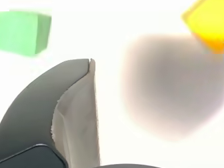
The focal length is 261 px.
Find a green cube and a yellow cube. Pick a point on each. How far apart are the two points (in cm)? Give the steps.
Green cube: pixel (21, 31), depth ≈ 22.3 cm
Yellow cube: pixel (221, 14), depth ≈ 21.1 cm
Difference across the image ≈ 16.7 cm
Depth difference = 22.3 − 21.1 = 1.2 cm
Distance = √(difference across the image² + depth difference²) = √(16.7² + 1.2²) = 16.7 cm
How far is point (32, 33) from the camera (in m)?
0.223
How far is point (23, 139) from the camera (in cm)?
7.7
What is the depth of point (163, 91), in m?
0.262
